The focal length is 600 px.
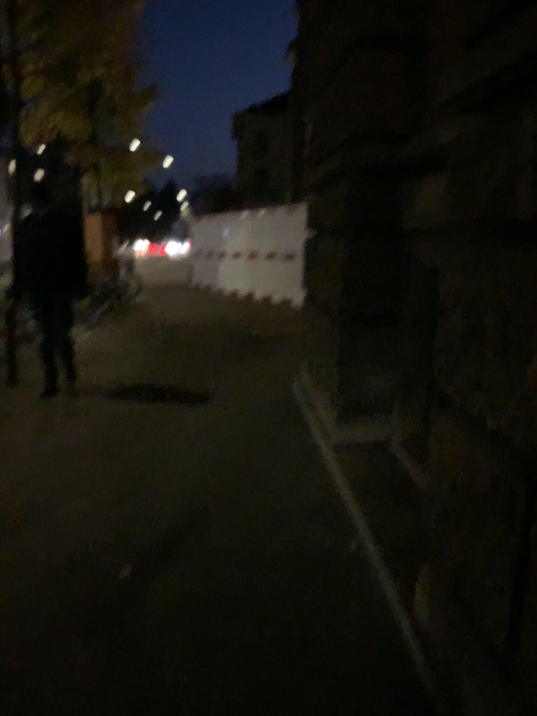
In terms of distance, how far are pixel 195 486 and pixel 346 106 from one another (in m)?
2.34

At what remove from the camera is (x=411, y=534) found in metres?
2.61

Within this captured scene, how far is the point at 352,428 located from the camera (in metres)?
3.85

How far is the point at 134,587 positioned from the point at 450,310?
161cm

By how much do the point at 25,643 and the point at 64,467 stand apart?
1.70 meters

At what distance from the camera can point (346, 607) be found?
2.23 meters

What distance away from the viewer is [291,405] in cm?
488

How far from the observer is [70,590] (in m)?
2.36

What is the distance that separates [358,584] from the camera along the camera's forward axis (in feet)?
7.79

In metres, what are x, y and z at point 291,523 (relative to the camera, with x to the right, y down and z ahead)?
(0.11, 0.84, 2.91)

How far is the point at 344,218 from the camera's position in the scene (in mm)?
3561

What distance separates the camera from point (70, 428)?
447 centimetres

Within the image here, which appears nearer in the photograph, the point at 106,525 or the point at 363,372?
the point at 106,525

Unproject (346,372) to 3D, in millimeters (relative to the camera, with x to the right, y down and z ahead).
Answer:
(491, 135, 3709)

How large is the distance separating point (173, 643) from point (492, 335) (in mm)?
1466

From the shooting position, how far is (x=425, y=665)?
6.15ft

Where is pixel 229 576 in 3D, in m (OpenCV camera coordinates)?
(-0.16, 0.93, 2.45)

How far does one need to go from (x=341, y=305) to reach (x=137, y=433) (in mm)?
1763

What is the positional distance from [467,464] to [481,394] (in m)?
0.24
